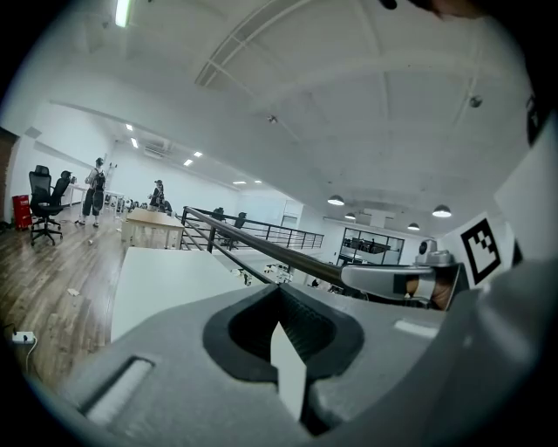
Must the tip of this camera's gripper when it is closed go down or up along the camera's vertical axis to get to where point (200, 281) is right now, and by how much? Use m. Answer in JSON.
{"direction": "down", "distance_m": 0.258}

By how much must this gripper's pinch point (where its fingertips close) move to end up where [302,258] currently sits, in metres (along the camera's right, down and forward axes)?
(0.107, 0.131, 0.506)

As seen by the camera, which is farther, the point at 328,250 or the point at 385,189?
the point at 328,250

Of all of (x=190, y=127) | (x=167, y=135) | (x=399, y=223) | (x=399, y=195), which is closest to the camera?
(x=167, y=135)

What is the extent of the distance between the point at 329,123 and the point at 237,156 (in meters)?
2.32

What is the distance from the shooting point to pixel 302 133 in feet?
10.13

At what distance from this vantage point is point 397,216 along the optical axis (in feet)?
17.15

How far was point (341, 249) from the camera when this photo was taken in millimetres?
6499

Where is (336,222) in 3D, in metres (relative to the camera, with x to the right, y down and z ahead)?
(2.967, 0.073, 6.320)

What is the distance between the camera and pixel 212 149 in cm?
241.7

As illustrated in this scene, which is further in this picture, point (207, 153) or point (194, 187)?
point (194, 187)

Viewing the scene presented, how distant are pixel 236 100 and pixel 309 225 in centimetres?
541.2

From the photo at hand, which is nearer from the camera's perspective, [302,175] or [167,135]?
[167,135]

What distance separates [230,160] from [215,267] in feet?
8.96

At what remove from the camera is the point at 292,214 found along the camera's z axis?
5.81 meters

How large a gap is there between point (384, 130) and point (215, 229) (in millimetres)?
3910

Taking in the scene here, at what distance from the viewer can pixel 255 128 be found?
2.81m

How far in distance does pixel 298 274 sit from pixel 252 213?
505.2cm

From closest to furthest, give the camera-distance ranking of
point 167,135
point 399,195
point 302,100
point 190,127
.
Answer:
point 167,135 → point 190,127 → point 302,100 → point 399,195

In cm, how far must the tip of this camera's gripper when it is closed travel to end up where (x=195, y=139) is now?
305.2

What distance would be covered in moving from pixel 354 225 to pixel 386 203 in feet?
6.66

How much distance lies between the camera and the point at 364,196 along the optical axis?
5.36 meters

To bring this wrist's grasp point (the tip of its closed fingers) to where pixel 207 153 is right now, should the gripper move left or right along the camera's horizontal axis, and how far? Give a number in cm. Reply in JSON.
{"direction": "left", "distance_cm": 147.4}

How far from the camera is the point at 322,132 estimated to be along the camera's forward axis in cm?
290.6

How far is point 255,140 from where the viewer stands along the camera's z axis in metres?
2.95

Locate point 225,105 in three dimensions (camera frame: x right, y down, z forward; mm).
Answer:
(-1111, -2434, 2133)

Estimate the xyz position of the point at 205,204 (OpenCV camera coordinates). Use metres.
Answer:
(-3.695, -0.813, 6.165)
